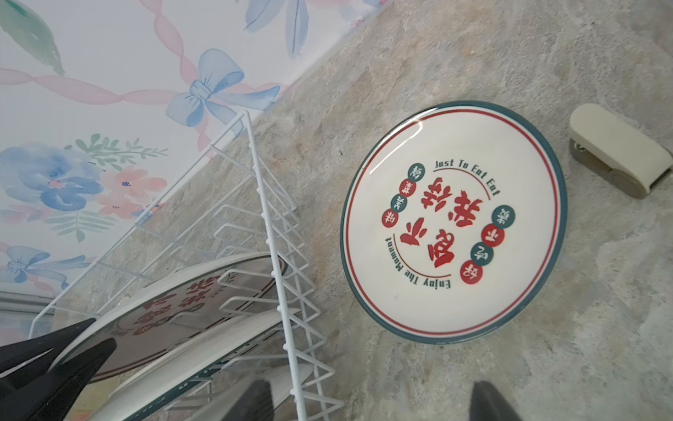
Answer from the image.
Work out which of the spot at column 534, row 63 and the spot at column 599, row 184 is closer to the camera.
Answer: The spot at column 599, row 184, by the look of it.
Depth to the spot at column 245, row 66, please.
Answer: The depth is 52.4 cm.
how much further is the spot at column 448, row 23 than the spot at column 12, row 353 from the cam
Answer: That's about 12.5 cm.
